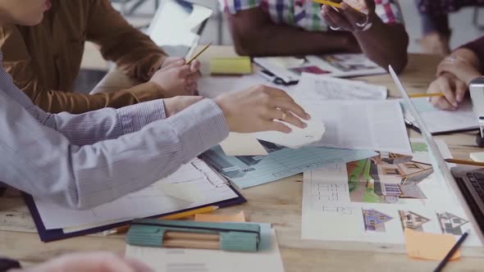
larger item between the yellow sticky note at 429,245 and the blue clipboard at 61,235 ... blue clipboard
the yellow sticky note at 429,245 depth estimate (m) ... 1.22
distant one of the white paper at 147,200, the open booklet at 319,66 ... open booklet
